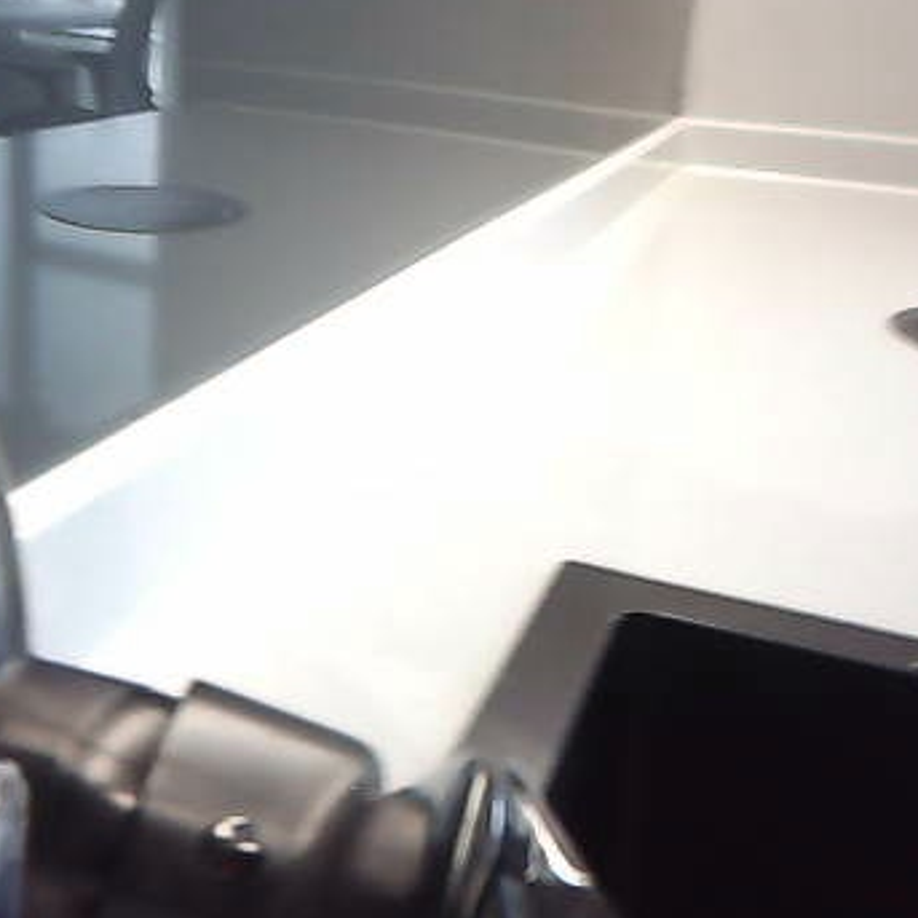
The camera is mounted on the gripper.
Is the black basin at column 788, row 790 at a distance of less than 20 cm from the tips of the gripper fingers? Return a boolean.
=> false
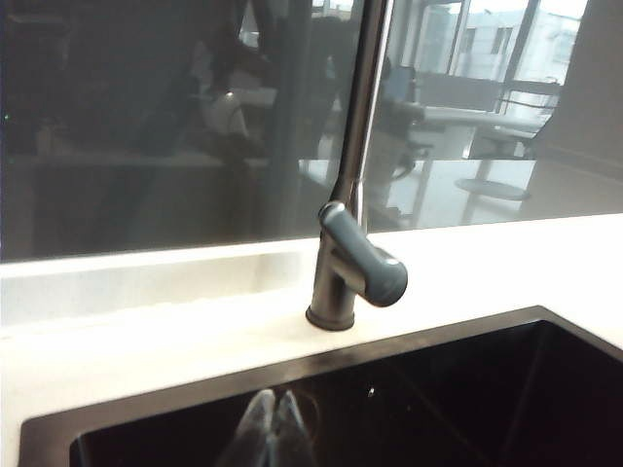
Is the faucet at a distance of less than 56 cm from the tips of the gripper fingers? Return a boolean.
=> true
